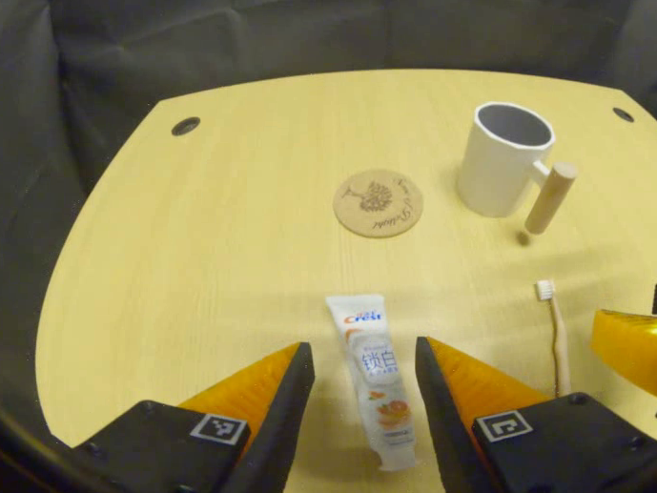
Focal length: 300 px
The round cork coaster is at a depth of 32.3 cm.
distance from the round cork coaster at (377, 201) to the wooden handle at (564, 173) is roughly 19.1 cm
From where the picture was taken, the wooden handle is about 19.2 cm away.
The estimated depth of the white toothpaste tube from the camera is 22.0 cm.
